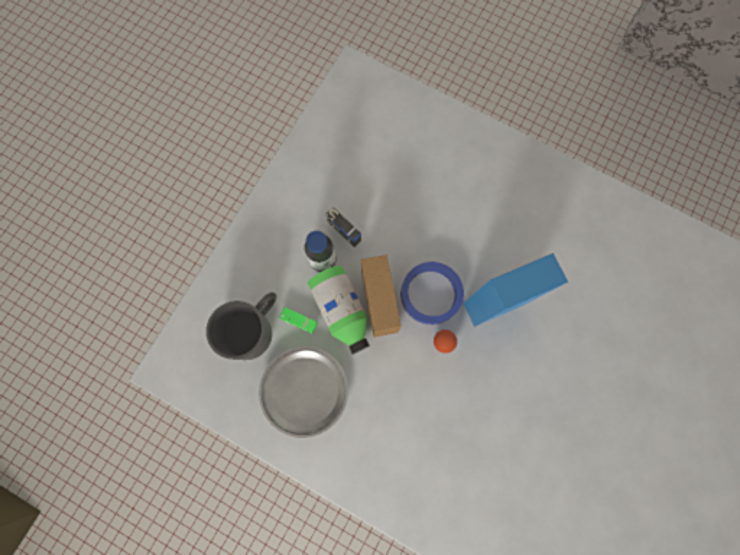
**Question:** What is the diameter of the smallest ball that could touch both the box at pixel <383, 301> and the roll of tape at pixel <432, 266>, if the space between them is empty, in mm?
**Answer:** 15

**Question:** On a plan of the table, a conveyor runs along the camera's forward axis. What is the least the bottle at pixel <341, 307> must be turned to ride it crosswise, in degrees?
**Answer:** 64

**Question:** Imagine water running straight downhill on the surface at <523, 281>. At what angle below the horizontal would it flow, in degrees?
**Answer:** 0

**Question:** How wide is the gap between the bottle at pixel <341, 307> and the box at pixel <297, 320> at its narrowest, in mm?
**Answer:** 14

